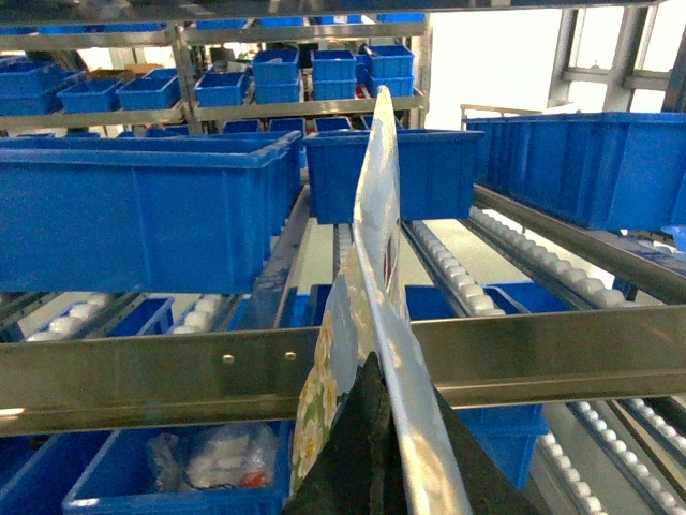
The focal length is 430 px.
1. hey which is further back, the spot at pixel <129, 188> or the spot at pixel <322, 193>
The spot at pixel <322, 193>
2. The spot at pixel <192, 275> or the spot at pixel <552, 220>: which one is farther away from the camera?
The spot at pixel <552, 220>
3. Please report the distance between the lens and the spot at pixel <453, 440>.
About 7.1 cm
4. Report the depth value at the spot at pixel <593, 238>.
About 64.5 cm
